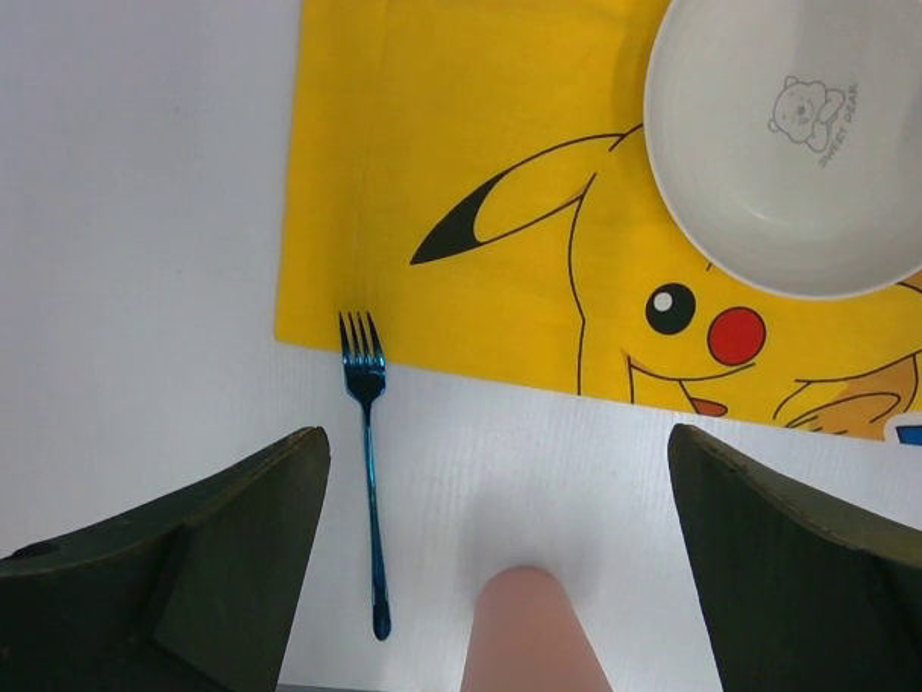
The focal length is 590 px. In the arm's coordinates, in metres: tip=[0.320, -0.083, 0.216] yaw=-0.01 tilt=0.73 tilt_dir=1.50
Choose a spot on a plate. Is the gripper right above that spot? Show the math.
Plate: pixel (805, 137)
Going straight down, the gripper lands at: (481, 348)
Gap right in the picture ≈ 0.178 m
Gap up in the picture ≈ 0.116 m
Picture right, in the arm's axes = (cos(yaw), sin(yaw)) = (cos(-0.01), sin(-0.01)) = (1.000, -0.010)
Picture up, in the arm's axes = (-sin(yaw), cos(yaw)) = (0.010, 1.000)
Move = gap right × picture right + gap up × picture up = 0.178 × (1.000, -0.010) + 0.116 × (0.010, 1.000) = (0.179, 0.114) m
Goal = tip + move = (0.320, -0.083) + (0.179, 0.114) = (0.499, 0.031) m
Length of the move = √(0.179² + 0.114²) = 0.212 m
Lined up (within 0.02 m)? 0.212 ≥ 0.02, so no
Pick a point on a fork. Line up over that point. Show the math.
Fork: pixel (366, 456)
Going straight down, the gripper lands at: (481, 348)
Gap right in the picture ≈ -0.069 m
Gap up in the picture ≈ -0.064 m
Picture right, in the arm's axes = (cos(yaw), sin(yaw)) = (cos(-0.01), sin(-0.01)) = (1.000, -0.010)
Picture up, in the arm's axes = (-sin(yaw), cos(yaw)) = (0.010, 1.000)
Move = gap right × picture right + gap up × picture up = -0.069 × (1.000, -0.010) + (-0.064) × (0.010, 1.000) = (-0.070, -0.063) m
Goal = tip + move = (0.320, -0.083) + (-0.070, -0.063) = (0.250, -0.146) m
Length of the move = √((-0.070)² + (-0.063)²) = 0.094 m
Lined up before moving (within 0.02 m)? 0.094 ≥ 0.02, so no
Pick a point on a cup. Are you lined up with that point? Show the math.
Cup: pixel (534, 653)
Going straight down, the gripper lands at: (481, 348)
Gap right in the picture ≈ 0.022 m
Gap up in the picture ≈ -0.135 m
Picture right, in the arm's axes = (cos(yaw), sin(yaw)) = (cos(-0.01), sin(-0.01)) = (1.000, -0.010)
Picture up, in the arm's axes = (-sin(yaw), cos(yaw)) = (0.010, 1.000)
Move = gap right × picture right + gap up × picture up = 0.022 × (1.000, -0.010) + (-0.135) × (0.010, 1.000) = (0.021, -0.135) m
Goal = tip + move = (0.320, -0.083) + (0.021, -0.135) = (0.341, -0.218) m
Length of the move = √(0.021² + (-0.135)²) = 0.137 m
Lined up (within 0.02 m)? 0.137 ≥ 0.02, so no
